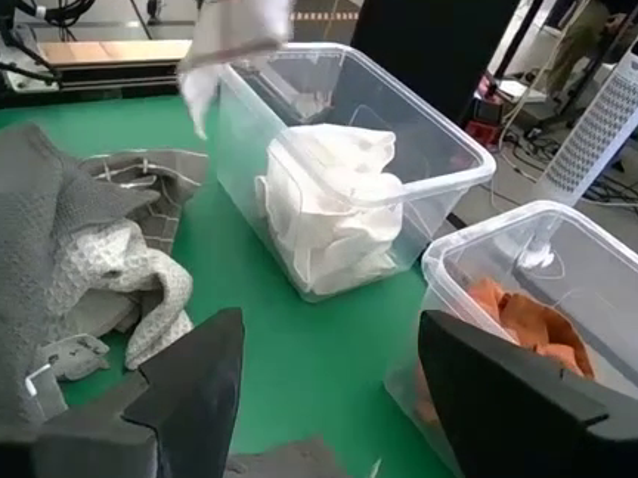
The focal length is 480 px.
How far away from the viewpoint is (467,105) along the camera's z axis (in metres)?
2.078

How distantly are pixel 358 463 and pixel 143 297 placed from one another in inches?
8.12

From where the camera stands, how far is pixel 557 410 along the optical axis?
0.064 metres

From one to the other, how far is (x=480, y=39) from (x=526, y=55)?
2.114 metres

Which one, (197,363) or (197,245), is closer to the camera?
(197,363)

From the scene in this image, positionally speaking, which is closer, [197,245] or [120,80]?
[197,245]

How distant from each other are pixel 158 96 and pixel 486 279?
50.3cm

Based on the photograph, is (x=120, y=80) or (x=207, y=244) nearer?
(x=207, y=244)

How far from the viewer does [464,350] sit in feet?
0.289

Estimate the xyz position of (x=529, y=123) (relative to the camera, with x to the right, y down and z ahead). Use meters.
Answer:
(1.360, -0.751, 3.178)

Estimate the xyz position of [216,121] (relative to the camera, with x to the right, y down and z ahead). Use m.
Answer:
(-0.141, -0.160, 0.649)

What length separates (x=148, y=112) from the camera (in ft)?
2.054

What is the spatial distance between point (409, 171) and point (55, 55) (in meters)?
0.512

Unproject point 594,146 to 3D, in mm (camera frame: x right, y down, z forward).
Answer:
(1040, -349, 1862)

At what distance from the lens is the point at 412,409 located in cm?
38.7

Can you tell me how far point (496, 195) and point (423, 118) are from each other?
215.9 cm

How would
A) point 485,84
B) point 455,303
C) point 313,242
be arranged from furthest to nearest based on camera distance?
point 485,84, point 313,242, point 455,303

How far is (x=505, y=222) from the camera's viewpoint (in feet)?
1.227

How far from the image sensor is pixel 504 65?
339.9 cm

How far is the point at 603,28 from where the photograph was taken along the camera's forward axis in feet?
10.177

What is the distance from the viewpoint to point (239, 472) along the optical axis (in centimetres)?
30.4

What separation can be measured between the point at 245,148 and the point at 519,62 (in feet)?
12.279

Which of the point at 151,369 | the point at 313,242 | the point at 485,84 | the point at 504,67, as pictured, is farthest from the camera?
the point at 504,67
